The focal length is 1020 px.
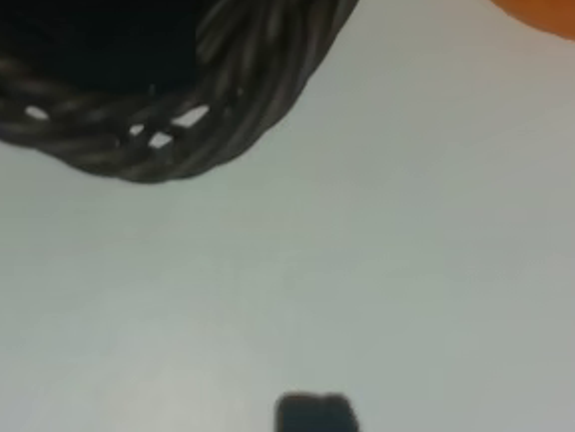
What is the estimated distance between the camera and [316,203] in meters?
0.28

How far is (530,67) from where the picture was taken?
273 mm

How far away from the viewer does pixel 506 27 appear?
0.891ft

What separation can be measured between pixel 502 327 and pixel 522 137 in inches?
1.99

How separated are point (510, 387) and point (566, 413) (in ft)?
0.05

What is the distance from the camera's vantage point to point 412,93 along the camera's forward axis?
0.902ft

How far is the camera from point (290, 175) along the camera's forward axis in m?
0.28

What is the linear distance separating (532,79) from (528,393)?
0.08 metres

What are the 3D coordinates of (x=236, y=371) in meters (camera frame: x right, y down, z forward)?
(-0.014, 0.042, 0.284)

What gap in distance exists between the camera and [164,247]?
281mm

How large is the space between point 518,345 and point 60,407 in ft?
0.41

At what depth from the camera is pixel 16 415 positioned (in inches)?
11.29

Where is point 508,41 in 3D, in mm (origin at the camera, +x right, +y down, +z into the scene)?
(57, -46, 272)

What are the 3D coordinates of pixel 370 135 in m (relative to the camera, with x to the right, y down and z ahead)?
(0.022, -0.022, 0.276)

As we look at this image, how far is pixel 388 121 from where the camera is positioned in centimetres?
27.6

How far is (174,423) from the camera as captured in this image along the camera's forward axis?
0.938 feet

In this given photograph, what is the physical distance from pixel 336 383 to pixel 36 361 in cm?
8.3

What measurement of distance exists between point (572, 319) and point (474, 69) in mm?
70
